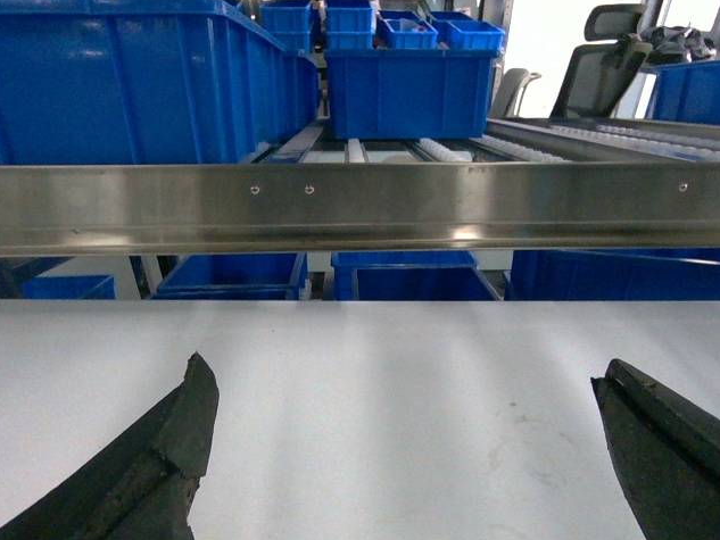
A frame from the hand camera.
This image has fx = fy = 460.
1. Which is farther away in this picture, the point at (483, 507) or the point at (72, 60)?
The point at (72, 60)
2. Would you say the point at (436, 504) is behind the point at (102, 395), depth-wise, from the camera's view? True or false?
False
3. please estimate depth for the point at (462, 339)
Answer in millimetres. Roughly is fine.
527 mm
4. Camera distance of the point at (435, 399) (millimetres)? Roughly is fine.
443 mm
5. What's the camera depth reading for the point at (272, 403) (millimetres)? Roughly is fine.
438 mm
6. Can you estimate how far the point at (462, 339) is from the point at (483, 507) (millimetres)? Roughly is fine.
211 mm
